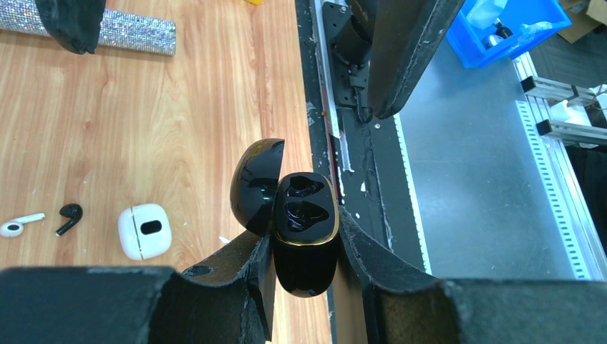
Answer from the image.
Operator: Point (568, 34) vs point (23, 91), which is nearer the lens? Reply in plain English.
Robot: Measured from the camera, the closer of point (568, 34) and point (23, 91) is point (23, 91).
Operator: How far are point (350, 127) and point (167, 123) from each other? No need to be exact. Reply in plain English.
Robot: Point (350, 127) and point (167, 123) are 0.25 m apart.
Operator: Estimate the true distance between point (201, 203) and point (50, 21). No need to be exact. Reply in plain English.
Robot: In the real scene, point (201, 203) and point (50, 21) are separated by 0.30 m, point to point.
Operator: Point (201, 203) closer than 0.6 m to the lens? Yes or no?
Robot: Yes
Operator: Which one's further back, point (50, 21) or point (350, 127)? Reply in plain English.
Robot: Comparing point (350, 127) and point (50, 21), the more distant object is point (350, 127).
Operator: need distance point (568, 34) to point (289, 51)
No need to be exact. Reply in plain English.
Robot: The Euclidean distance from point (568, 34) to point (289, 51) measures 2.72 m.
